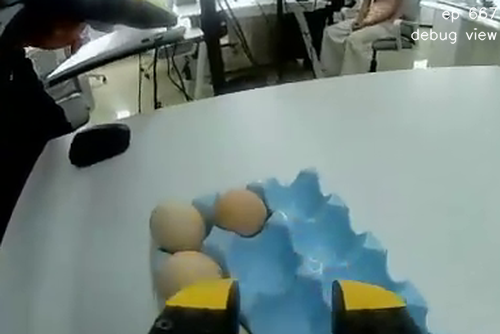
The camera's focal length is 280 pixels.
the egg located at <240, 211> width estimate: 38 mm.
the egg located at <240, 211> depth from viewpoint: 184 mm.
